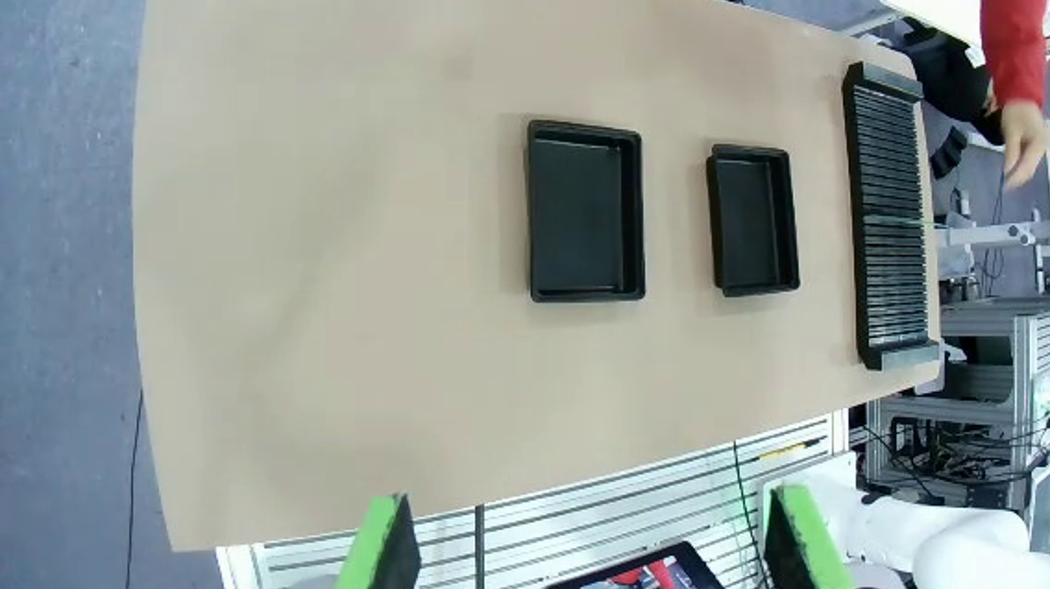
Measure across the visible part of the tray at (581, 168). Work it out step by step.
True span ~ 12.8 cm
Edge pixels: (529, 211), (642, 209)
Span in pixels = sqrt((642 - 529)**2 + (211 - 209)**2) = 113 px
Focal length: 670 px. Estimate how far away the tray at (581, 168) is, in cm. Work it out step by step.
Depth = focal length * true span / span in pixels = 670 * 12.8 / 113 = 75.9 cm
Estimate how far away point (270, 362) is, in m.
0.56
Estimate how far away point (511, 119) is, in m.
0.69
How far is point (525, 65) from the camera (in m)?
0.69
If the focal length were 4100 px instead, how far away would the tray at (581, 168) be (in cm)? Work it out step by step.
Depth = focal length * true span / span in pixels = 4100 * 12.8 / 113 = 464.4 cm
